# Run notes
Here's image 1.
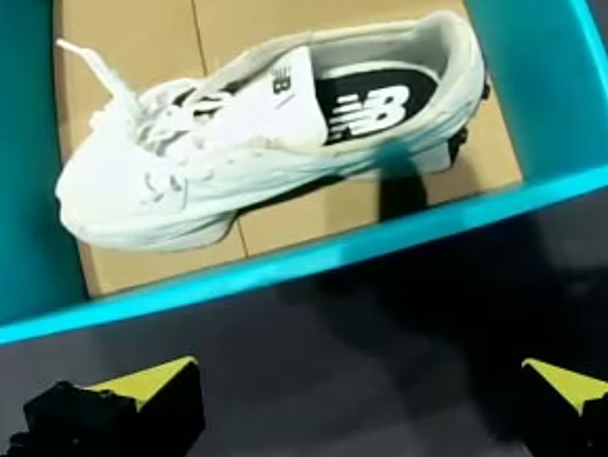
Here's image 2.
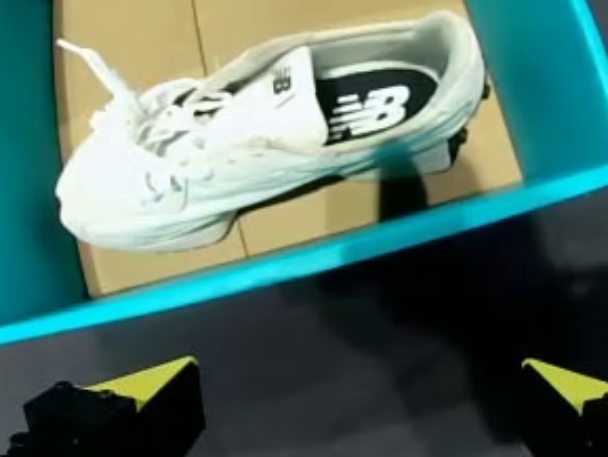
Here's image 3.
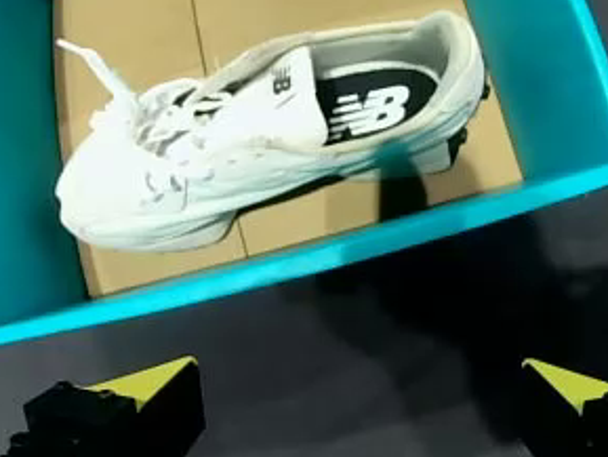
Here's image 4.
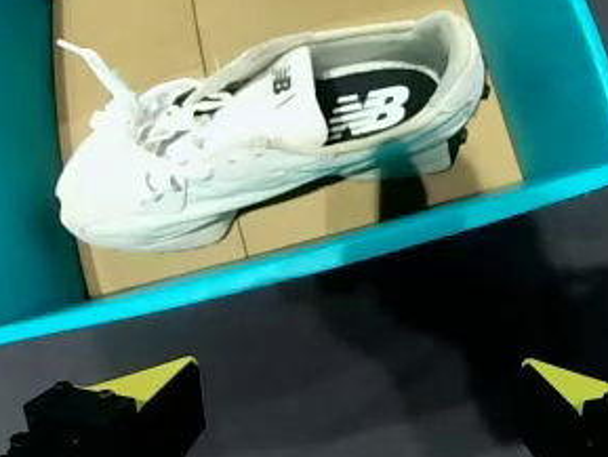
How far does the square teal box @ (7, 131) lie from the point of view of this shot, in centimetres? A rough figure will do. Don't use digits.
Twenty-seven centimetres.
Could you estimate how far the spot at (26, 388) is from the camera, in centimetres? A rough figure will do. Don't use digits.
Thirty-six centimetres.
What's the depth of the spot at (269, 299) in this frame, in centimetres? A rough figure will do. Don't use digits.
Thirty-two centimetres.
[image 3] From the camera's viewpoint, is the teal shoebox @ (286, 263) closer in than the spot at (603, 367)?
Yes.
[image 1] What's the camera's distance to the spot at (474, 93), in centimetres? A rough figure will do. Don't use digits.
Twenty centimetres.
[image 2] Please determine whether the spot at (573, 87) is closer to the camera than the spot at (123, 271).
Yes.
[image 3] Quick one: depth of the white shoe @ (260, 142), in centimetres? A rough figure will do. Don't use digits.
Twenty centimetres.
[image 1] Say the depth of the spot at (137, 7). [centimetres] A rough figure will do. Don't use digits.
Thirty-three centimetres.
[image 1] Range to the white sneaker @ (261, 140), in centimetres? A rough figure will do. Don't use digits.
Twenty centimetres.
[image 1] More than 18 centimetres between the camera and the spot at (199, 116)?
Yes.
